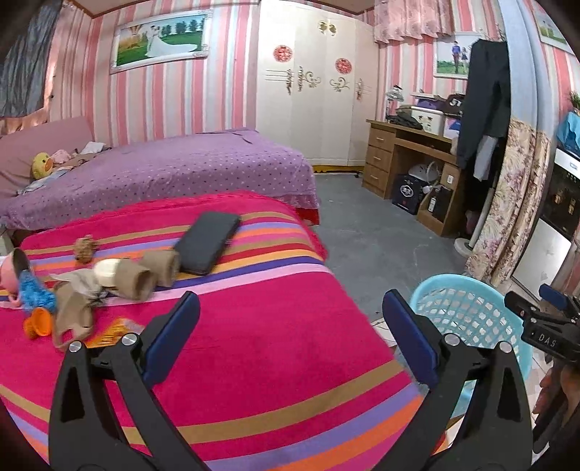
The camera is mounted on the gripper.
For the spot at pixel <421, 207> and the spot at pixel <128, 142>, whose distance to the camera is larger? spot at pixel <128, 142>
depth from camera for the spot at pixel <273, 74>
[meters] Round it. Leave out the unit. 1.9
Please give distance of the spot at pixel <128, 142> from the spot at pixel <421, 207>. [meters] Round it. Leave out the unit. 3.3
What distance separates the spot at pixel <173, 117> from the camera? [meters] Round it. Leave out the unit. 2.3
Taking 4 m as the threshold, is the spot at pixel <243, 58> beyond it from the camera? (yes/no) no
